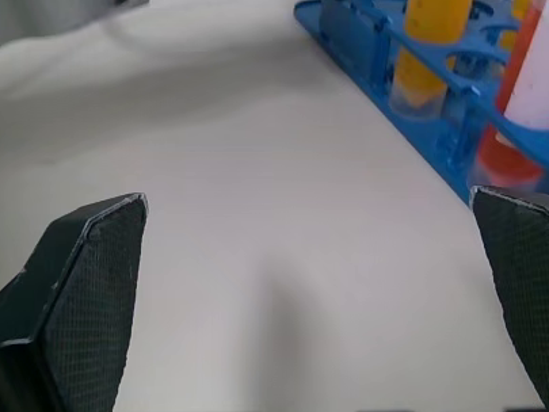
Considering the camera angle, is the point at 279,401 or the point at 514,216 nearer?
the point at 514,216

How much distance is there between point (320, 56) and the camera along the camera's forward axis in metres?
0.318

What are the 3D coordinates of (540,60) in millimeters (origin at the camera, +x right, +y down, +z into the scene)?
(90, -50, 181)

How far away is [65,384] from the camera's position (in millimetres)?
65

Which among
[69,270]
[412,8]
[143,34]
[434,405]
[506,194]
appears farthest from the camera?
[143,34]

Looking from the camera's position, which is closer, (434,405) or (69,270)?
(69,270)

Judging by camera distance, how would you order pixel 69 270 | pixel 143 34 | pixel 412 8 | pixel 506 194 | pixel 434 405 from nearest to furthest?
pixel 69 270
pixel 506 194
pixel 434 405
pixel 412 8
pixel 143 34

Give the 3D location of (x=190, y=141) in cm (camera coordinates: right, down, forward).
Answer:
(-3.9, -3.0, 25.0)

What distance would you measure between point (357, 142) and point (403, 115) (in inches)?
1.14

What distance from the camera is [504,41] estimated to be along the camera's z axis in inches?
10.01

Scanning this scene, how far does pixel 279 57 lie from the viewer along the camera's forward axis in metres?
0.315

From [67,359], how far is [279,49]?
0.926 ft

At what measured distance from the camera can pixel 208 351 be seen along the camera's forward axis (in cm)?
17.0

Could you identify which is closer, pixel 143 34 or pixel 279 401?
pixel 279 401

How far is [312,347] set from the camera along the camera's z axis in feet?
0.563

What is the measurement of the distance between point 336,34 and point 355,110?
0.194 ft

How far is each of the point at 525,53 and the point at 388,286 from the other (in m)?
0.094

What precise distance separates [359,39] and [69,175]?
6.42 inches

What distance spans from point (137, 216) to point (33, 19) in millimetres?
140

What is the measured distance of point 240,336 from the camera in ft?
0.570

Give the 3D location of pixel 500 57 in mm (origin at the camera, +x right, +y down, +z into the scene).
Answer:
(98, -64, 231)

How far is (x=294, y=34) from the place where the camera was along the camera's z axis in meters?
0.337

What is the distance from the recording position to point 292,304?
184 millimetres
